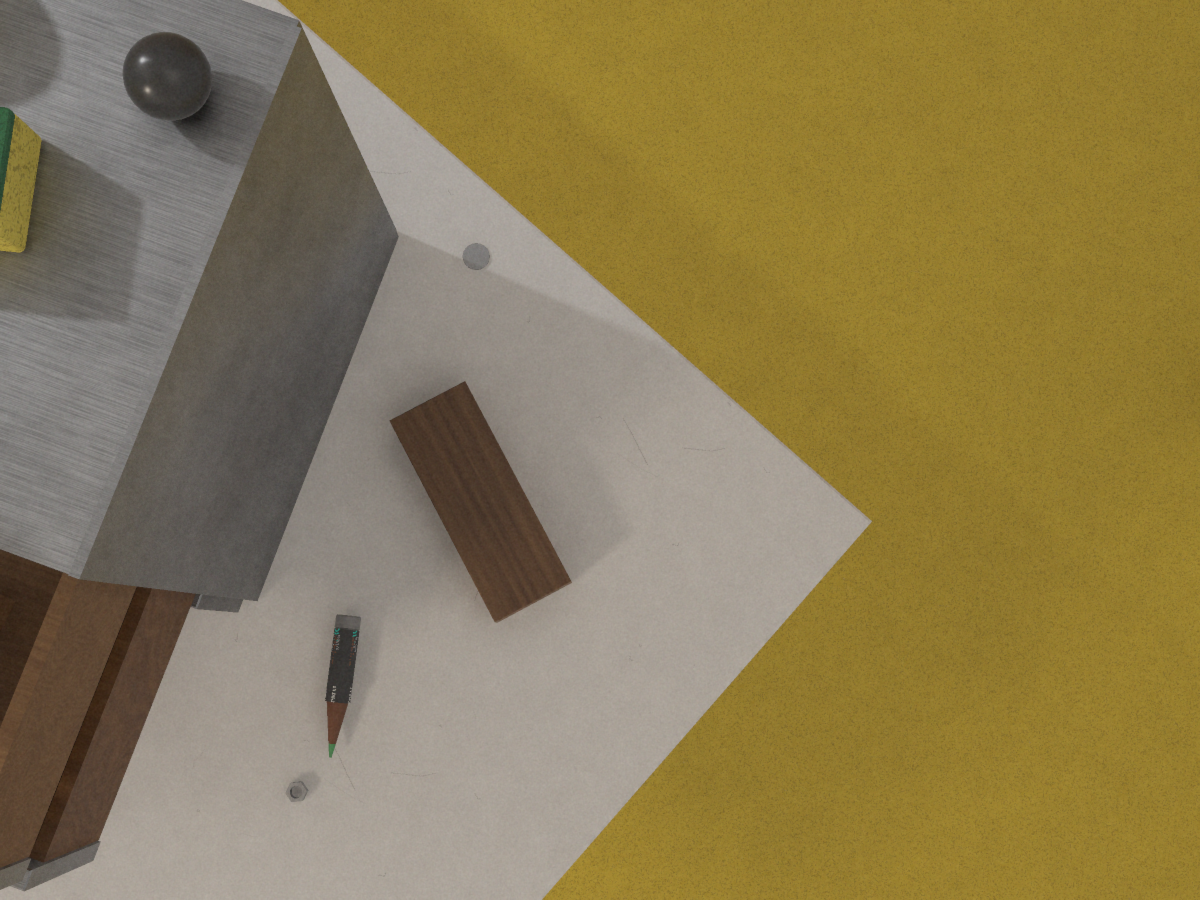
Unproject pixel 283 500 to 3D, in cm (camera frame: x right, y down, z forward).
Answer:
(-21.6, 3.4, 102.6)

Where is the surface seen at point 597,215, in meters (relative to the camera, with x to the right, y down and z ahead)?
(-0.003, -0.313, 2.008)

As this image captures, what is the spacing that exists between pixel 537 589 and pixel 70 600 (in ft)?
1.235

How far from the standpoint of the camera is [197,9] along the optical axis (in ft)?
2.367

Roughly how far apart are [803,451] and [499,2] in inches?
28.91

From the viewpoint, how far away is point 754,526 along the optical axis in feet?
3.497

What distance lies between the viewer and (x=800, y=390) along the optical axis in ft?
6.498

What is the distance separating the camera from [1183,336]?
6.542 feet

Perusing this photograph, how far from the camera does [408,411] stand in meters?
1.042

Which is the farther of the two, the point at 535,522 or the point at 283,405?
the point at 535,522

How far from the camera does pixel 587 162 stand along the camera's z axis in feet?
6.619

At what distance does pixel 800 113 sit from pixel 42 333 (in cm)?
148.4

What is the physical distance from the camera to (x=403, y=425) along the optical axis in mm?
1041

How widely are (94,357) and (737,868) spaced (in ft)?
4.571

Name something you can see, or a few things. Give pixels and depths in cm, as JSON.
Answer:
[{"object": "marker", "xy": [341, 674], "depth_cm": 103.3}, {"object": "coin", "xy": [476, 256], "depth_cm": 108.7}]

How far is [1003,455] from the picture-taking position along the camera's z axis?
77.63 inches

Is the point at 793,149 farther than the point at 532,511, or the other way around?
the point at 793,149

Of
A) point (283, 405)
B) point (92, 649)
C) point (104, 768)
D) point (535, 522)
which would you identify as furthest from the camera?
point (535, 522)
